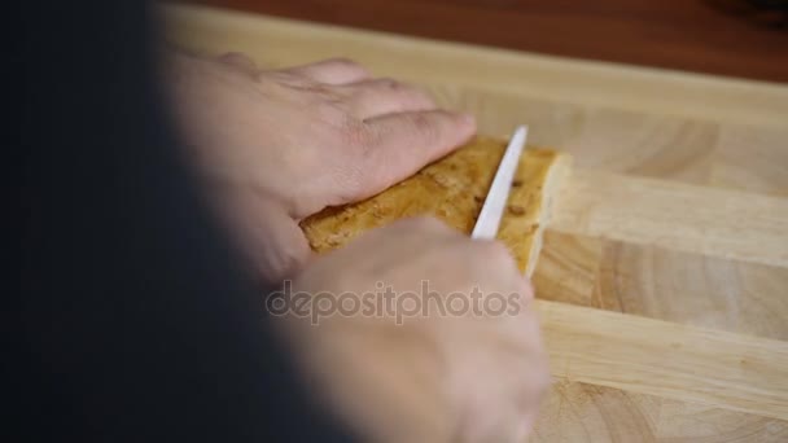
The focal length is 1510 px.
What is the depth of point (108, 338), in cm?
54.9
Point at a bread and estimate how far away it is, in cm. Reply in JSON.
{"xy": [456, 198], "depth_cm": 91.5}
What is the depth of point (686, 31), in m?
1.18
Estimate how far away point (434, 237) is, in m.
0.72
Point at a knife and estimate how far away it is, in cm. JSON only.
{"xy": [500, 188], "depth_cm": 92.4}
